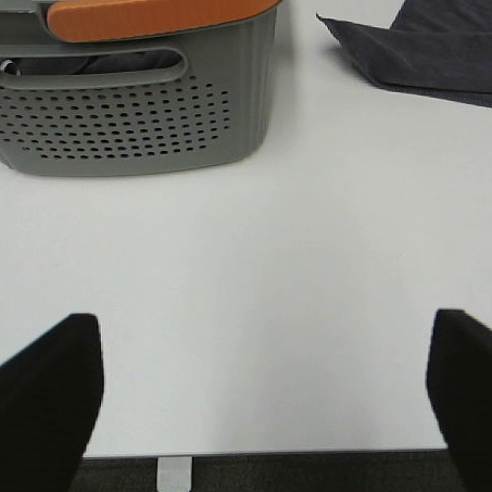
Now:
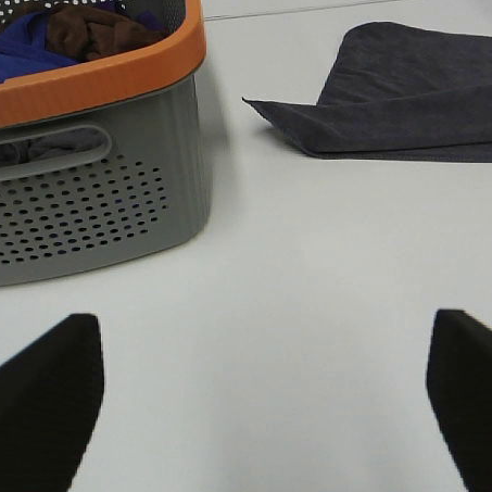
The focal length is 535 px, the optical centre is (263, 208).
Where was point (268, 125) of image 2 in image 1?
[337, 45]
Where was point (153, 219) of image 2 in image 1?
[214, 137]
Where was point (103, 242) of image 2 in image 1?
[164, 152]
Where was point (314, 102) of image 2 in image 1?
[389, 25]
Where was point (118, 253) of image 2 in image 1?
[177, 163]
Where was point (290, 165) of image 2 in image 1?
[353, 92]
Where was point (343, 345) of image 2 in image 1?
[377, 285]
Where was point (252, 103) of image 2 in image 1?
[325, 21]
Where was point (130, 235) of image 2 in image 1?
[190, 148]
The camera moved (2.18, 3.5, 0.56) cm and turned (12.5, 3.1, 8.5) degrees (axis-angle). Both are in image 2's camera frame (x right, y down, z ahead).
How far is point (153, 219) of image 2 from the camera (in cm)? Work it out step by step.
In image 1: (214, 137)
Lens distortion: small
With the camera's turn undone = (214, 137) rotated by (-12.5, -3.1, -8.5) degrees = (184, 264)
Parallax in y = 264 - 219 = 45 px
Pixels from centre = 264 - 208 = 56 px
Depth = (focal length * move down - pixels from centre * move ahead) / parallax = (535 * 3.5 - 56 * 0.56) / 45 = (1872.5 - 31.36) / 45 = 1841.14 / 45 = 40.9 cm
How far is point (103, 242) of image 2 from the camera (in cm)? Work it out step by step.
In image 1: (164, 152)
Lens distortion: small
With the camera's turn undone = (164, 152) rotated by (-12.5, -3.1, -8.5) degrees = (135, 287)
Parallax in y = 287 - 242 = 45 px
Pixels from centre = 287 - 208 = 79 px
Depth = (focal length * move down - pixels from centre * move ahead) / parallax = (535 * 3.5 - 79 * 0.56) / 45 = (1872.5 - 44.24) / 45 = 1828.26 / 45 = 40.6 cm
